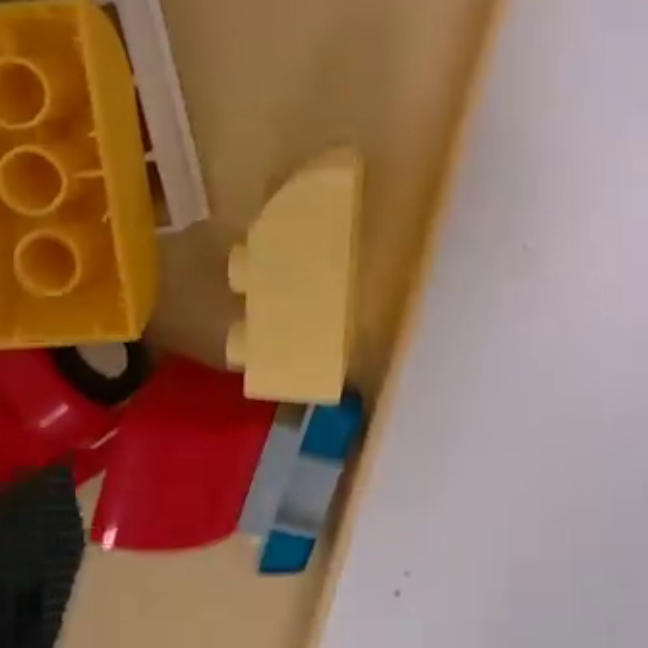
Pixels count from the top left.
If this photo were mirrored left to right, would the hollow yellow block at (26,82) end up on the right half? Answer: Yes.
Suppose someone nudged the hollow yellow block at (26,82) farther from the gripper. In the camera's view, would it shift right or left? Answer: Left.
